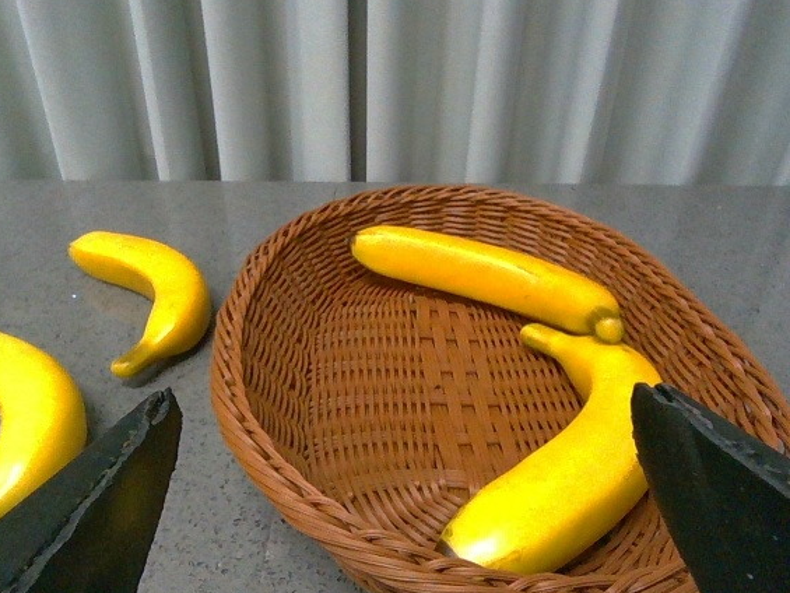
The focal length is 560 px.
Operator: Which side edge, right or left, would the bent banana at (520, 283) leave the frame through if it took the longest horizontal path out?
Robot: left
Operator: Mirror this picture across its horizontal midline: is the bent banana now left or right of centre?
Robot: right
